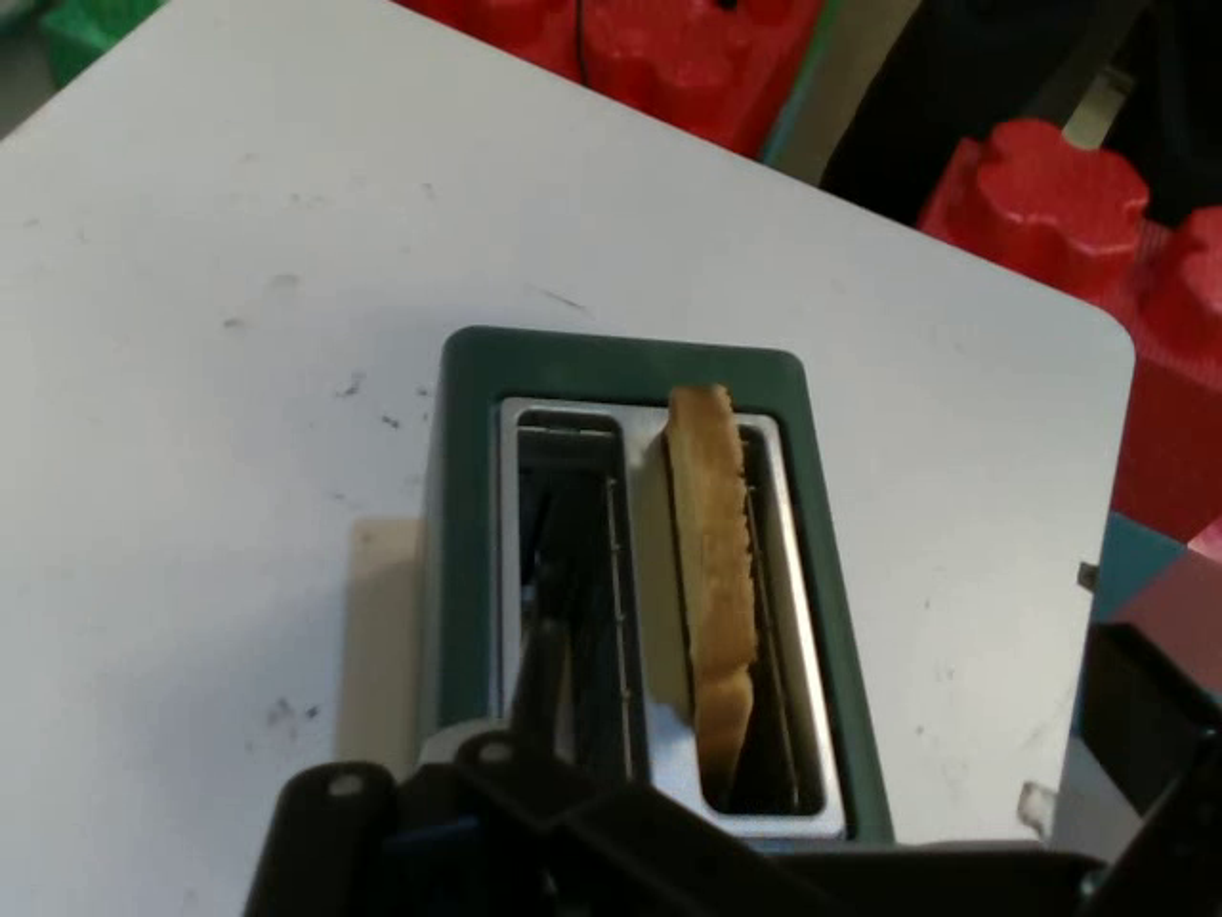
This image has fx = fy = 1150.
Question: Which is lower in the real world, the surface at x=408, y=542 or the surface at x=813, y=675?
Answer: the surface at x=408, y=542

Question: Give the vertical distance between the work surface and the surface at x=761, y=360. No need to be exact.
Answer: 16 centimeters

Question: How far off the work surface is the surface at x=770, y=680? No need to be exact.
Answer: 15 centimeters

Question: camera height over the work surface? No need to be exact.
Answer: 46 centimeters

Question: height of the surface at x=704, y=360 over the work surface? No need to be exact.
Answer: 16 centimeters

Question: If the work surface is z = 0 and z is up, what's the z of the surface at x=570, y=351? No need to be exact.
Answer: 16 centimeters

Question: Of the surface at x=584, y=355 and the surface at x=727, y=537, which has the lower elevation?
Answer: the surface at x=584, y=355

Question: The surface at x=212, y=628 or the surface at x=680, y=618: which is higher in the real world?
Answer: the surface at x=680, y=618

